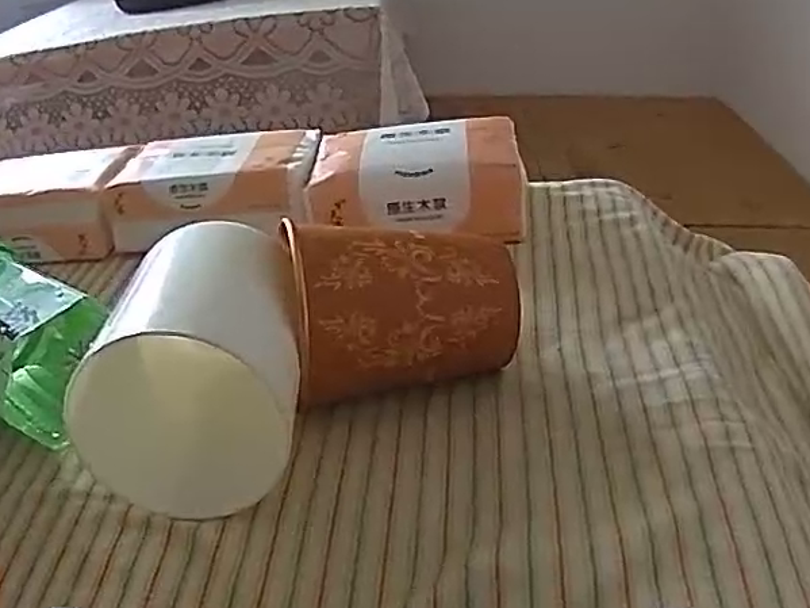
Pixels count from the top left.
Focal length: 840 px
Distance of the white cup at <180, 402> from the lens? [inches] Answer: Its depth is about 10.0 inches.
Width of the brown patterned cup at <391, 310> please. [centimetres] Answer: Somewhere near 5.7 centimetres.
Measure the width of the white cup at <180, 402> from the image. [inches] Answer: Probably around 2.6 inches.
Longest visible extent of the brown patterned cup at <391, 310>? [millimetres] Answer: Looks like 85 millimetres.
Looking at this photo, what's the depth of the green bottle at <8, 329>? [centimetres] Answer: Roughly 28.9 centimetres.
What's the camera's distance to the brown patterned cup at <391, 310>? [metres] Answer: It's 0.298 metres away.
